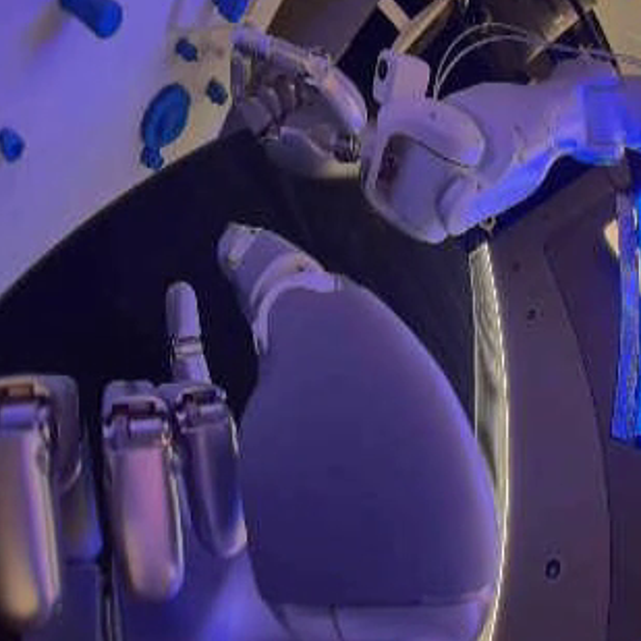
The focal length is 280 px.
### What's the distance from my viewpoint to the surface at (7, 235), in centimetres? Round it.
12

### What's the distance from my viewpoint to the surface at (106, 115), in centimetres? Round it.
16

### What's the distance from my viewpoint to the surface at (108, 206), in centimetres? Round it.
24

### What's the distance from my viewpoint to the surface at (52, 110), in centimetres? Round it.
11

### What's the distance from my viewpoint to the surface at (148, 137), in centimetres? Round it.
22

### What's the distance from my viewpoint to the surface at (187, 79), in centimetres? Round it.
23

